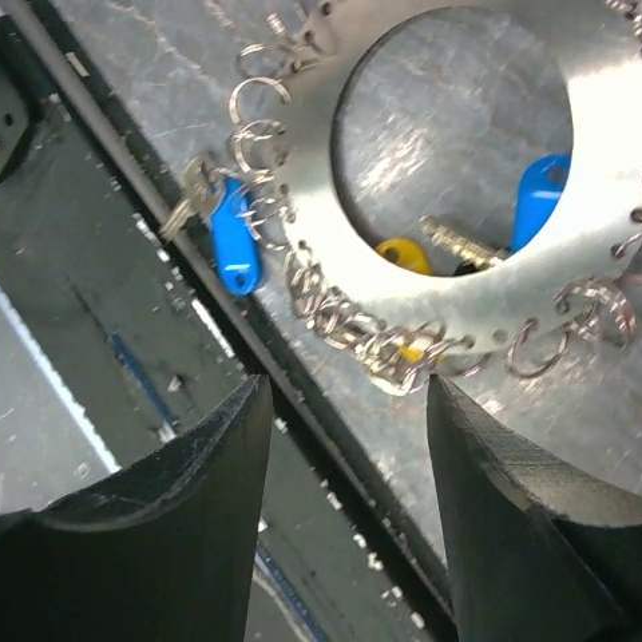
Q1. If you widened the canvas to add room next to the yellow key near 399,250 on the side away from the blue tag near 234,244, which edge would you extend, left or right? Return JSON.
A1. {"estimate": "right"}

Q2. To widen the gap between the blue-tagged key near 545,177 and the blue tag near 234,244 by nudging only the blue tag near 234,244, which side of the blue tag near 234,244 do you touch, left or right, in the camera's view? Return JSON.
A2. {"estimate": "right"}

Q3. Suppose the blue-tagged key near 545,177 moved straight down the image without any sideways drift. Would it end up in the left half of the frame? Return JSON.
A3. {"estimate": "no"}

